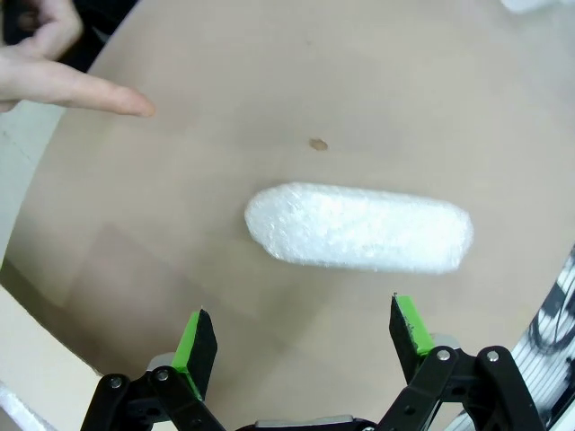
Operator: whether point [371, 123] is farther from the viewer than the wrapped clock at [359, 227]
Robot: Yes
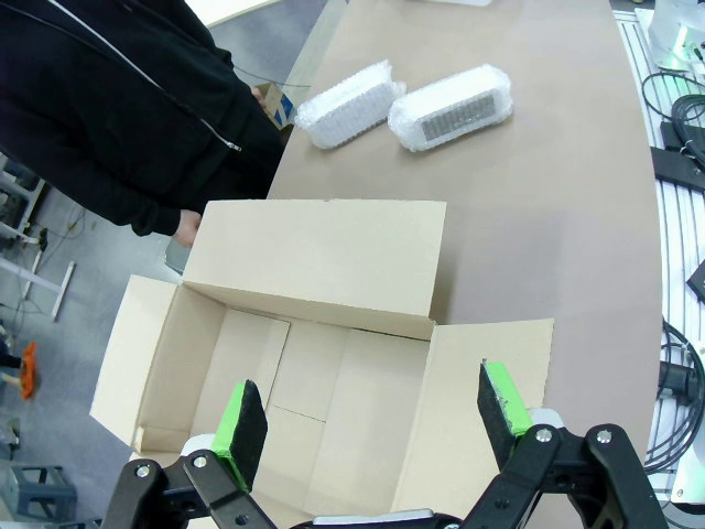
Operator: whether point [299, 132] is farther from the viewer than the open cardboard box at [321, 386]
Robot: Yes
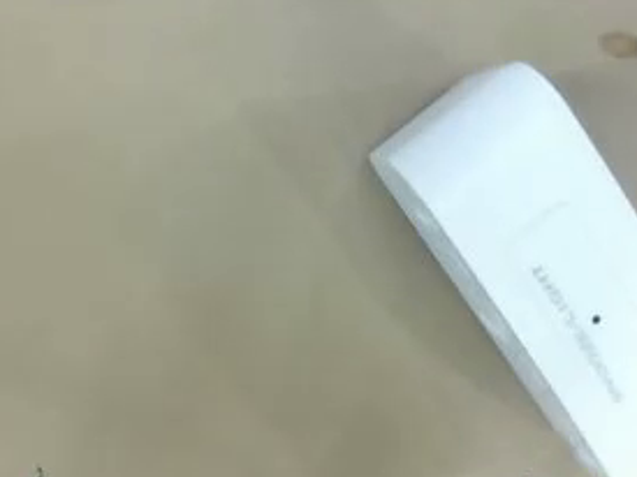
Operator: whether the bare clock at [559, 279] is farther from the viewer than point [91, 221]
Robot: No
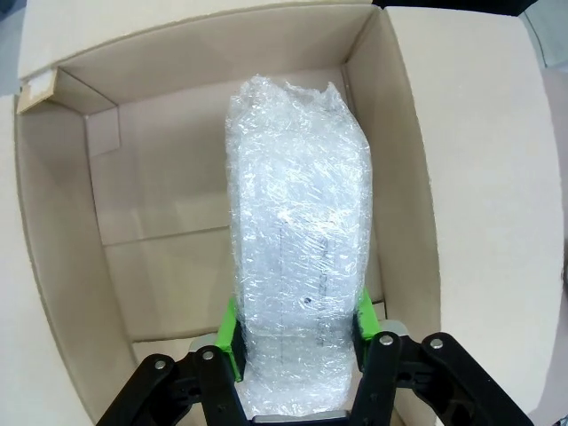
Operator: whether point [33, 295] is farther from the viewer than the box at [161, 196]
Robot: No
